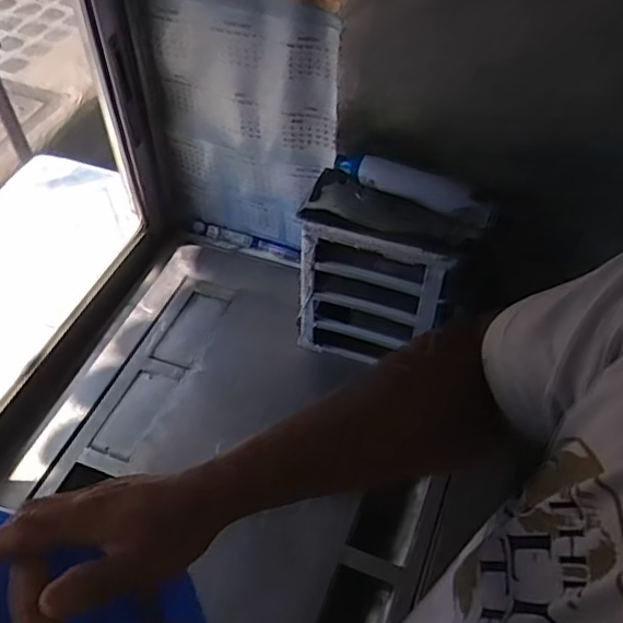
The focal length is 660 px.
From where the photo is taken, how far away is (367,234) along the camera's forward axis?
0.858 metres

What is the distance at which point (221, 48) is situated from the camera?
937 millimetres

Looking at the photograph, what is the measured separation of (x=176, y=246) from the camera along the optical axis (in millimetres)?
1214

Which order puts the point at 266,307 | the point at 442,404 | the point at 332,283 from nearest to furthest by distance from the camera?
the point at 442,404
the point at 332,283
the point at 266,307

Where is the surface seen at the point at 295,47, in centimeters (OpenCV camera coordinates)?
(-2.1, -35.5, 88.5)

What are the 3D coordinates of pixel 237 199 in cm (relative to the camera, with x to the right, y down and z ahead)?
(-12.7, -19.3, 113.2)

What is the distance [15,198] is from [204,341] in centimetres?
53.0

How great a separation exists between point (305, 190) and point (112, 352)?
40.3cm

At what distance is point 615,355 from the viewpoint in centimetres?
30.3

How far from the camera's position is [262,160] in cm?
104.3

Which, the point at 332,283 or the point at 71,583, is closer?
the point at 71,583

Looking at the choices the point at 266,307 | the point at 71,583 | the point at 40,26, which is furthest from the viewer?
the point at 40,26

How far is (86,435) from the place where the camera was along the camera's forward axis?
3.089 feet

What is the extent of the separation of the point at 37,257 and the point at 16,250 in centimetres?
4.0

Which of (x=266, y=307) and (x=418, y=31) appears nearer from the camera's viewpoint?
(x=418, y=31)

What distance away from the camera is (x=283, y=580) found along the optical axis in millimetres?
808

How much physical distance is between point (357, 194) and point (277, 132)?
0.583ft

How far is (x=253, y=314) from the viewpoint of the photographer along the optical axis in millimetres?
1108

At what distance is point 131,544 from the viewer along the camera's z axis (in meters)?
0.388

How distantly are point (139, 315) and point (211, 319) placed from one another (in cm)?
11.8

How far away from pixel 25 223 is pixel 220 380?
1.785 feet

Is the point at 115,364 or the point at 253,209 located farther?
the point at 253,209

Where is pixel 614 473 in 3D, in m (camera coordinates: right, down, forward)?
(0.126, 0.067, 0.273)
